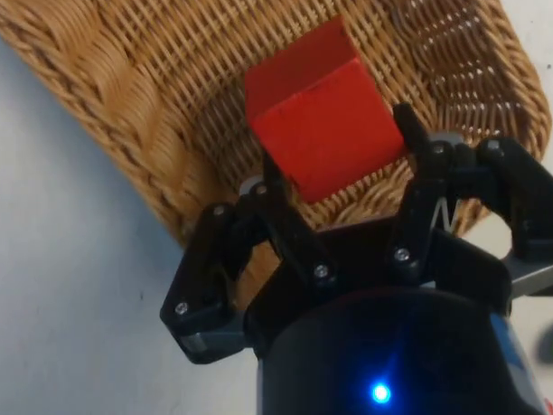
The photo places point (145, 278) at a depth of 32.5 centimetres.
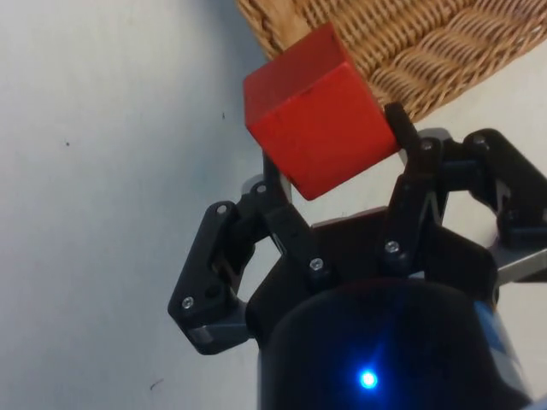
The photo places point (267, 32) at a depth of 29.5 centimetres.
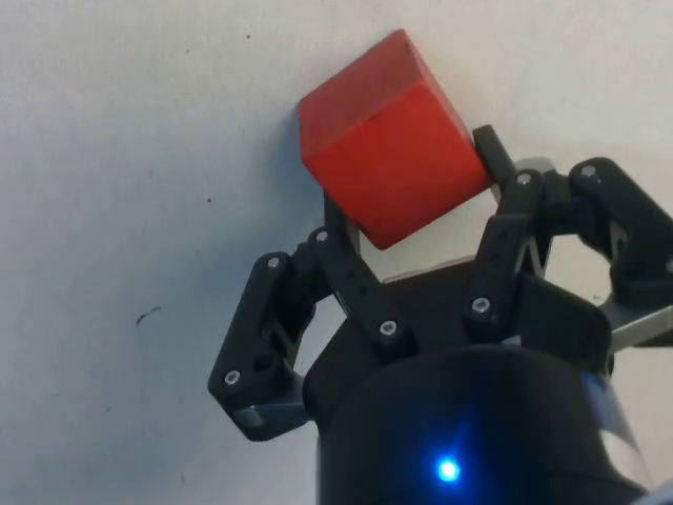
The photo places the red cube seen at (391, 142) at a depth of 19.7 centimetres.
